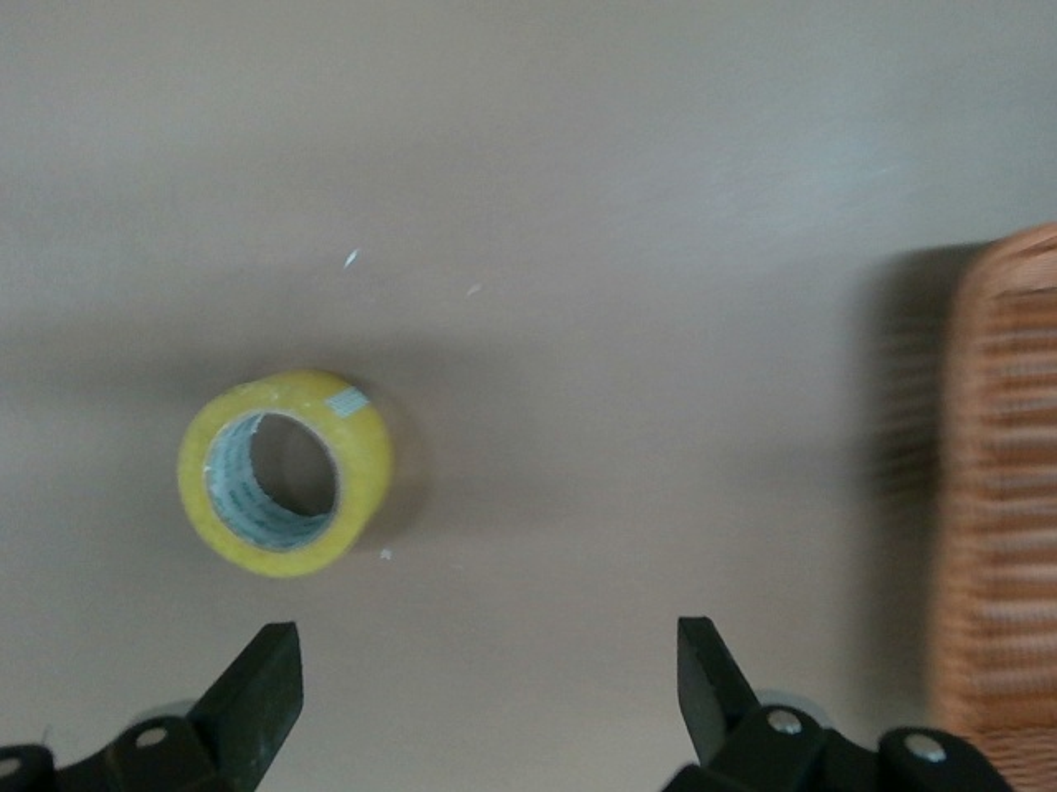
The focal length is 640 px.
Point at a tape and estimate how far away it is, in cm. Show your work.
Position in the image: (281, 543)
Endpoints: (223, 554), (343, 380)
Span in pixels = √((343 − 223)² + (554 − 380)²) = 211 px
Real span ≈ 11.4 cm
Distance = focal length × real span / span in pixels = 640 × 11.4 / 211 = 34.6 cm
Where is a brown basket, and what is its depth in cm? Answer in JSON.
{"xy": [993, 669], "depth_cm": 37.2}
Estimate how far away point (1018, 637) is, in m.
0.37
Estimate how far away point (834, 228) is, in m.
0.34
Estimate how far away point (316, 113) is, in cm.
34.8
